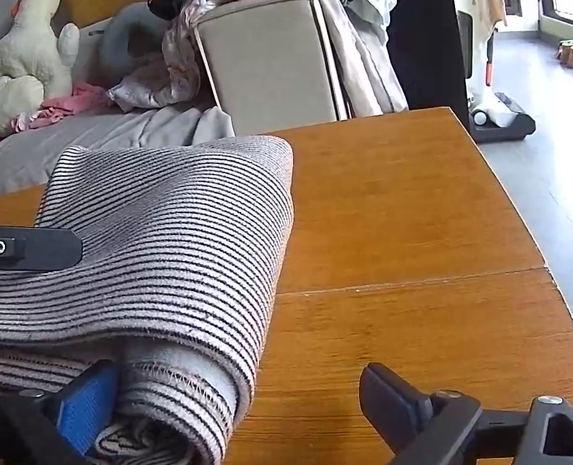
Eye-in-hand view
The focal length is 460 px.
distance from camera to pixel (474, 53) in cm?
153.3
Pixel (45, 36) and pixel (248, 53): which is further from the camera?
pixel (45, 36)
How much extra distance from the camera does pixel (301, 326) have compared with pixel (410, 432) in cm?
11.0
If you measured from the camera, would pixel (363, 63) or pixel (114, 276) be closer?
pixel (114, 276)
